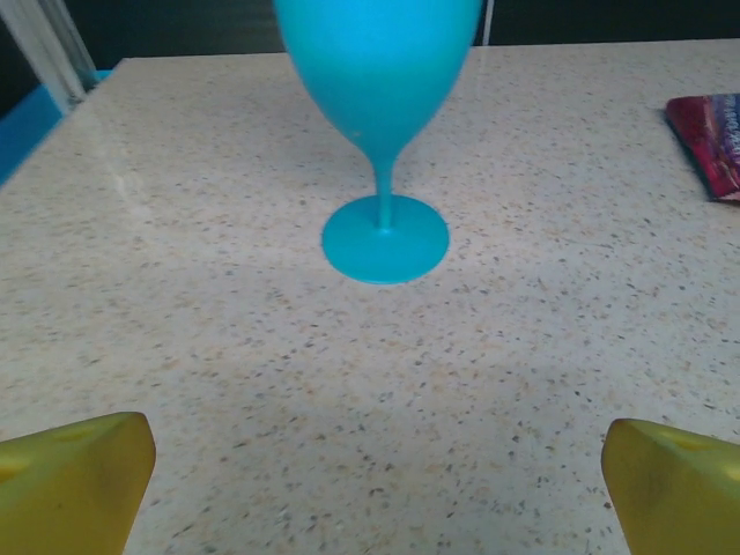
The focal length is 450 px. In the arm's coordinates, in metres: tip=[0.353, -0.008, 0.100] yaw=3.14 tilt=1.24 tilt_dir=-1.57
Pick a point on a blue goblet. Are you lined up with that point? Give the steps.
Blue goblet: pixel (382, 69)
Going straight down, the gripper lands at: (381, 551)
Error right in the image ≈ 0.003 m
Error up in the image ≈ 0.123 m
Image right, in the arm's axes = (cos(yaw), sin(yaw)) = (cos(3.14), sin(3.14)) = (-1.000, 0.002)
Image up, in the arm's axes = (-sin(yaw), cos(yaw)) = (-0.002, -1.000)
Move = error right × image right + error up × image up = 0.003 × (-1.000, 0.002) + 0.123 × (-0.002, -1.000) = (-0.003, -0.123) m
Target = tip + move = (0.353, -0.008) + (-0.003, -0.123) = (0.350, -0.131) m
Distance to move = √((-0.003)² + (-0.123)²) = 0.123 m
Lined up (within 0.02 m)? 0.123 ≥ 0.02, so no
